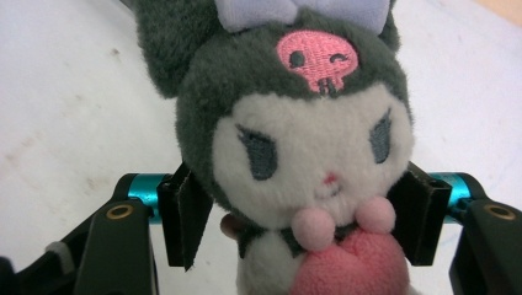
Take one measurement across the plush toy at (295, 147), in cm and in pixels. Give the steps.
Real size: about 4.9 cm
Edge pixels: (180, 147), (411, 147)
Size in the image = 411 - 180 = 231 px
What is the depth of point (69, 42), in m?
0.238
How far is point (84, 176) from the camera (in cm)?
20.4
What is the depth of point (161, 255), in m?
0.185
